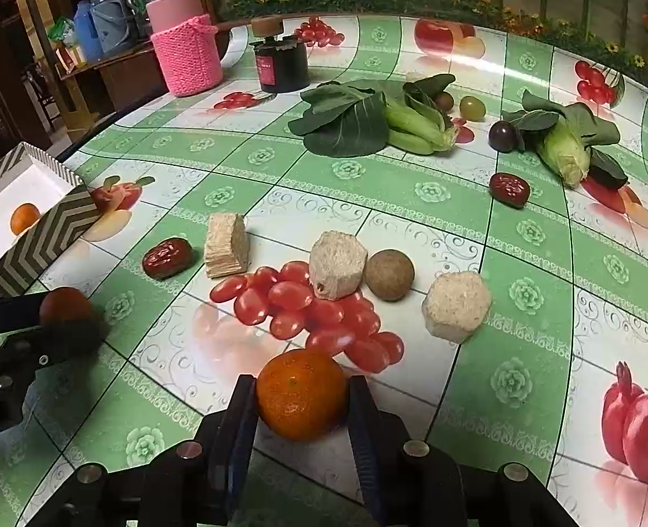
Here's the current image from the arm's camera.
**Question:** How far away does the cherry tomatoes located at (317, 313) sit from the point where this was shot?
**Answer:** 154 mm.

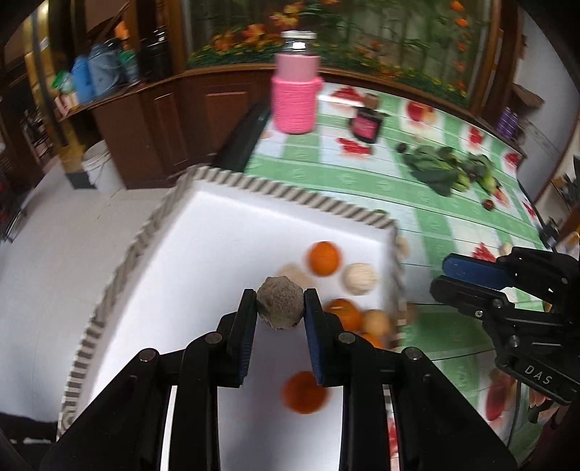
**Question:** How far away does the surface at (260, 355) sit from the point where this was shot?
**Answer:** 155 mm.

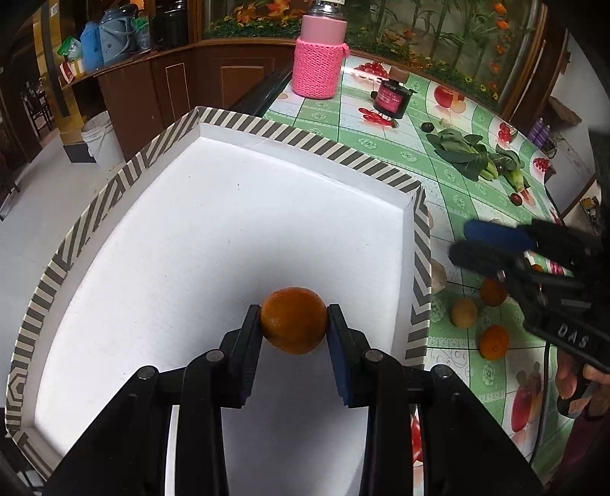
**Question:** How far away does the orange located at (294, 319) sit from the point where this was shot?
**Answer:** 102 mm.

